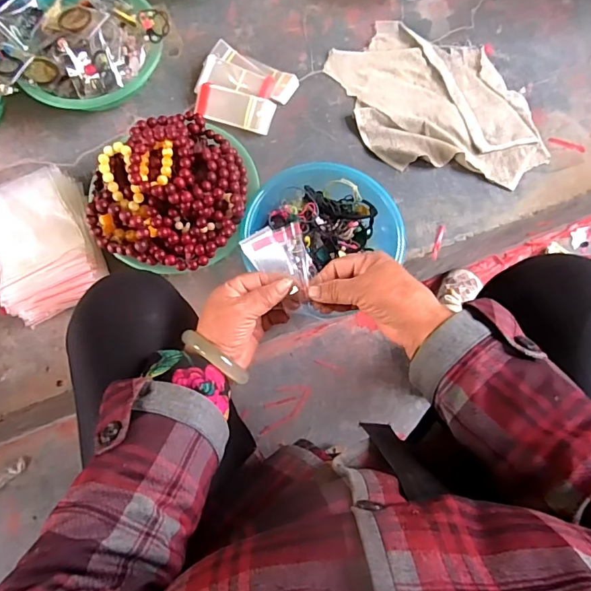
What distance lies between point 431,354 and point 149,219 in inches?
16.12

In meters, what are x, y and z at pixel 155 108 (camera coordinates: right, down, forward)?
(-0.241, -0.324, 0.791)

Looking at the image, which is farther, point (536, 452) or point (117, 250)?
point (117, 250)

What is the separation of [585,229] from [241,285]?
815mm

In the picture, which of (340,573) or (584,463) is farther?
(584,463)

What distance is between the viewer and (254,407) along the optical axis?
84.0cm

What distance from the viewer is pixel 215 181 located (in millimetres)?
609

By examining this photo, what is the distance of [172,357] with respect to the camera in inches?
16.23

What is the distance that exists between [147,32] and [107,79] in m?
0.109

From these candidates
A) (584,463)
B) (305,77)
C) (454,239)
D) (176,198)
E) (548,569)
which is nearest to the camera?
(548,569)

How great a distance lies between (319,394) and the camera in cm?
85.3

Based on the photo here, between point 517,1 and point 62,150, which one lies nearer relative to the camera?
point 62,150

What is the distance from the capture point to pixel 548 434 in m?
0.330

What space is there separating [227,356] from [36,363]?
0.410 meters

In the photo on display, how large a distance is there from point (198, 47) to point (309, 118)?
9.72 inches

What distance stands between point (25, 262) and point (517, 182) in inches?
30.23

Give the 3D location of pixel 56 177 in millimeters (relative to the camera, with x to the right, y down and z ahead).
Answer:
(-371, -184, 714)

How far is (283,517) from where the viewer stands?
1.048 ft

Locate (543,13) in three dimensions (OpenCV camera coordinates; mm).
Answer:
(465, -530, 864)

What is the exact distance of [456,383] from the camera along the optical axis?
367mm

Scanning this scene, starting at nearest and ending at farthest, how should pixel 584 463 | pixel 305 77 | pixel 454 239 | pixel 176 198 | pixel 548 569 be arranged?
1. pixel 548 569
2. pixel 584 463
3. pixel 176 198
4. pixel 454 239
5. pixel 305 77

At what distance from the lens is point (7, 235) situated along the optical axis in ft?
2.210

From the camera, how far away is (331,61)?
811 millimetres
